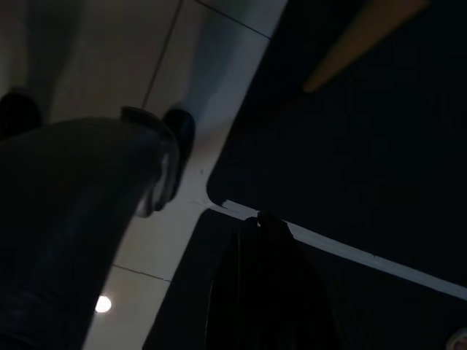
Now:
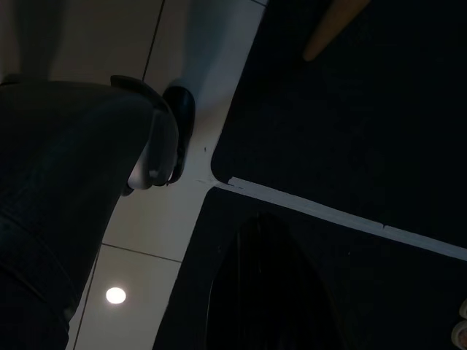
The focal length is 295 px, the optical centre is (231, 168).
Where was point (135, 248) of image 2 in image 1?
[125, 264]
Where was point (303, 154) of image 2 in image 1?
[298, 182]
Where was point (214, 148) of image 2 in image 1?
[211, 171]
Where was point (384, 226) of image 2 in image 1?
[373, 256]
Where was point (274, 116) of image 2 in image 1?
[272, 143]
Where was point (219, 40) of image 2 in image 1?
[223, 68]
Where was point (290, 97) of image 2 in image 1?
[289, 126]
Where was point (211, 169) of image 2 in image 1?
[206, 191]
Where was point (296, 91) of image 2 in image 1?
[295, 121]
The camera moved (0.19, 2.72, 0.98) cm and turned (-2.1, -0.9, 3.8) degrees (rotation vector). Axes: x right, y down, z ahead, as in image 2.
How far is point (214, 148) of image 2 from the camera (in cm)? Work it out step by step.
Match in image 1: (211, 171)
Lens distortion: small
Corrected for the turn = (211, 171) rotated by (2.1, 0.9, -3.8) degrees = (216, 161)
Parallax in y = 161 − 148 = 13 px
Pixels from centre = 161 − 168 = -7 px
Depth = (focal length × move down − pixels from centre × move ahead) / parallax = (295 × 2.72 − (-7) × 0.98) / 13 = (802.4 − (-6.86)) / 13 = 809.26 / 13 = 62.3 cm
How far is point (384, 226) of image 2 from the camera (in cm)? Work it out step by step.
Match in image 1: (373, 256)
Lens distortion: small
Corrected for the turn = (373, 256) rotated by (2.1, 0.9, -3.8) degrees = (383, 235)
Parallax in y = 235 − 226 = 9 px, too small to triangulate
Depth by eye ≈ 73.9 cm
